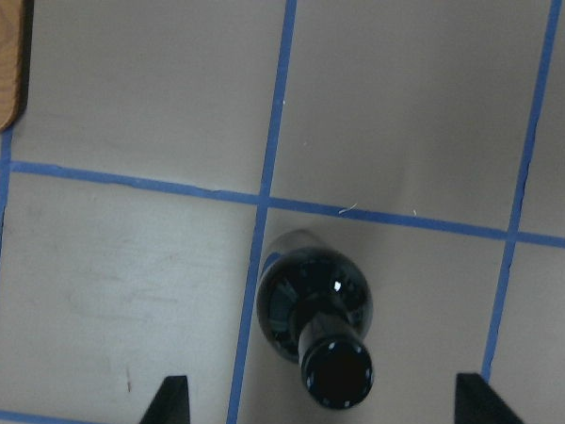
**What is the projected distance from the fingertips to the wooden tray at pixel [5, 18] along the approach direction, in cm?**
25.3 centimetres

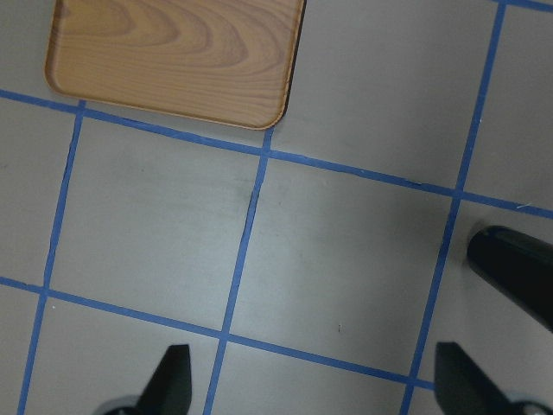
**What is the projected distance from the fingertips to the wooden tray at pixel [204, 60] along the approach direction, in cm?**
36.1 centimetres

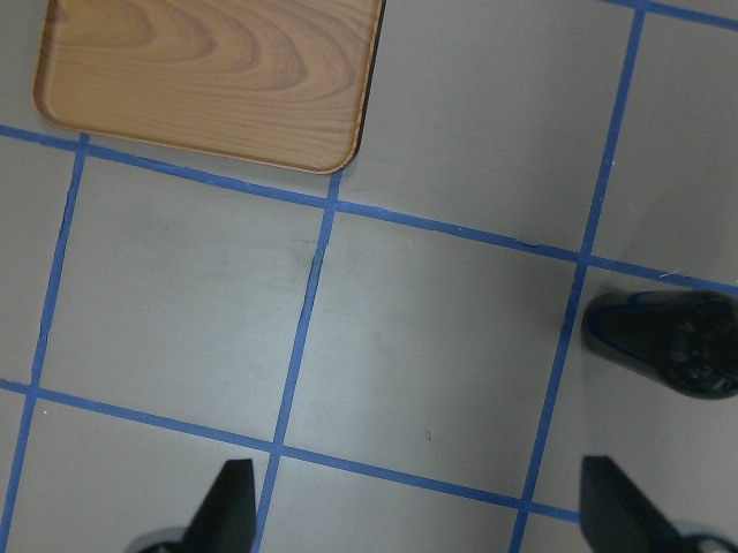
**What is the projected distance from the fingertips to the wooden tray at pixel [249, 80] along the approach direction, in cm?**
36.2 centimetres

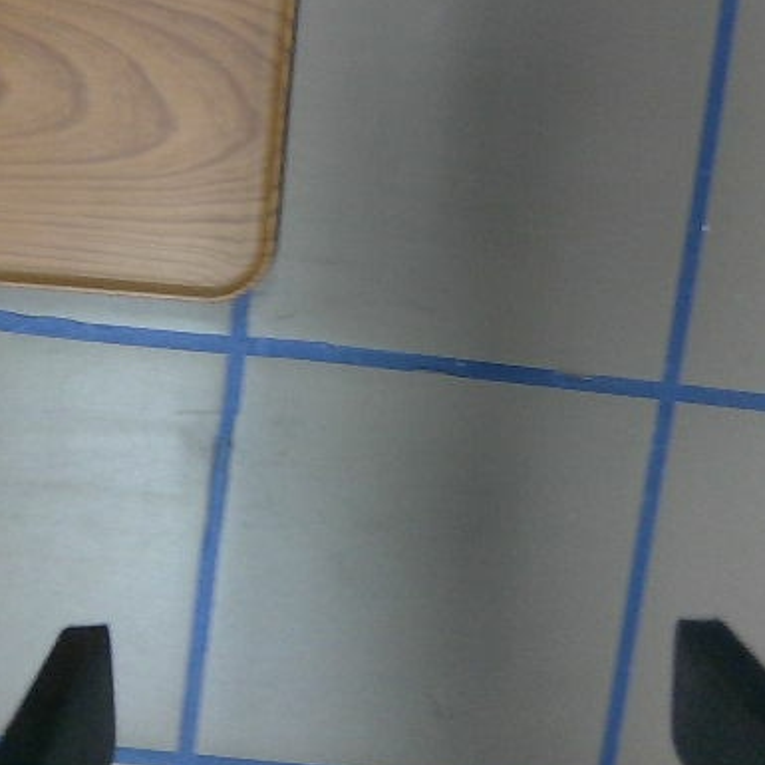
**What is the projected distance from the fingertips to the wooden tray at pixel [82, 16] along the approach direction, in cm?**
34.3 centimetres

